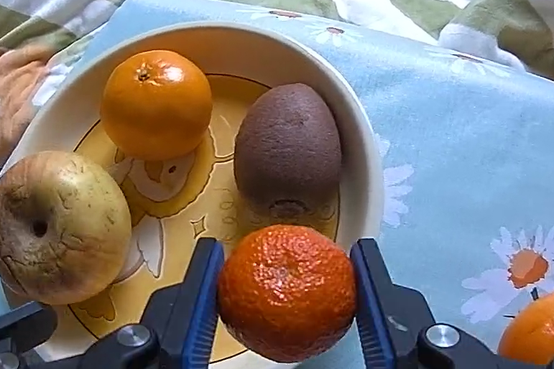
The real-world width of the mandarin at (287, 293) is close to 36 mm.
